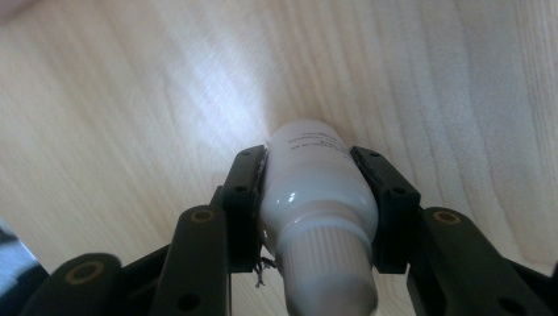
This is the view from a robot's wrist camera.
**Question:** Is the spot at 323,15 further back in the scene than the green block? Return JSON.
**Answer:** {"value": null}

**Question:** Where in the image can you see a small white bottle? Return JSON.
**Answer:** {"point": [317, 191]}

